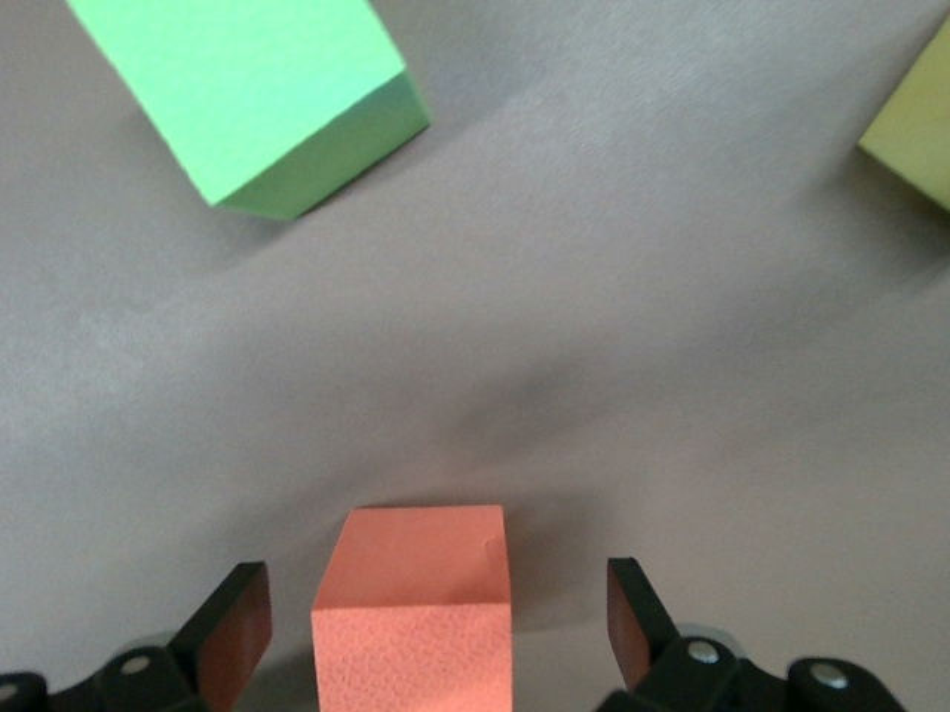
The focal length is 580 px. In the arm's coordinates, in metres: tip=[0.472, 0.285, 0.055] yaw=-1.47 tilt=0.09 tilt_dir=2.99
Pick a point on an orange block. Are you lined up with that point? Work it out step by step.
Orange block: pixel (413, 601)
Where the gripper would land: (452, 483)
Offset right in the image ~ -0.008 m
Offset up in the image ~ -0.008 m
Image right, in the arm's axes = (cos(yaw), sin(yaw)) = (cos(-1.47), sin(-1.47)) = (0.101, -0.995)
Image up, in the arm's axes = (-sin(yaw), cos(yaw)) = (0.995, 0.101)
Move = offset right * image right + offset up * image up = -0.008 * (0.101, -0.995) + (-0.008) * (0.995, 0.101) = (-0.009, 0.007) m
Target = tip + move = (0.472, 0.285) + (-0.009, 0.007) = (0.463, 0.292) m
Length of the move = sqrt((-0.009)**2 + 0.007**2) = 0.011 m
Lined up (within 0.02 m)? 0.011 < 0.02, so yes
